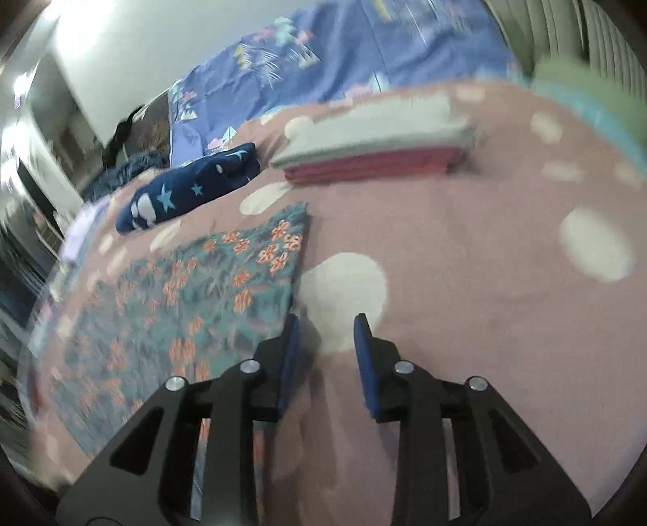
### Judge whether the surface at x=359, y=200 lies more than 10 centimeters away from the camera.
Yes.

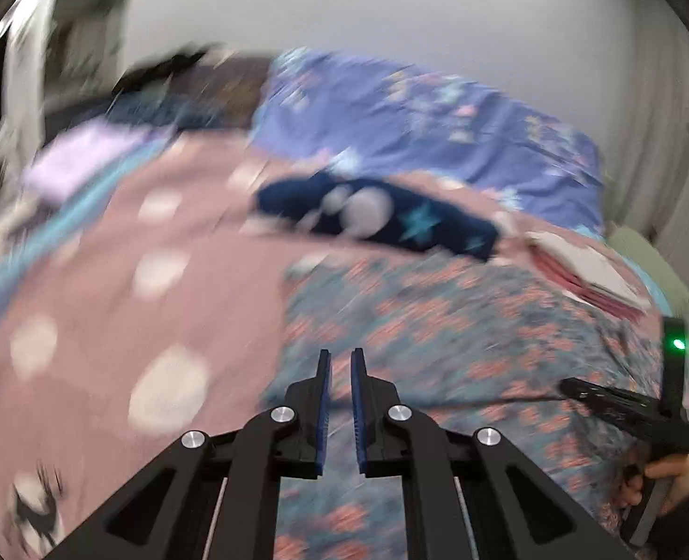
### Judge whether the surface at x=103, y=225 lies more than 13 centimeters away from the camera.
Yes.

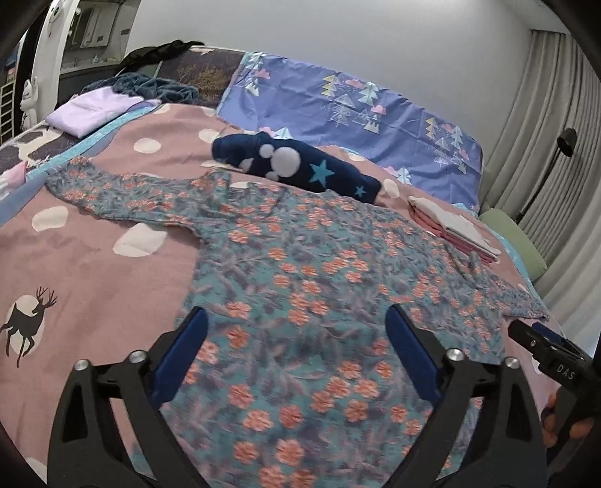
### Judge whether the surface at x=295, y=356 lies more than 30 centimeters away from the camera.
No.

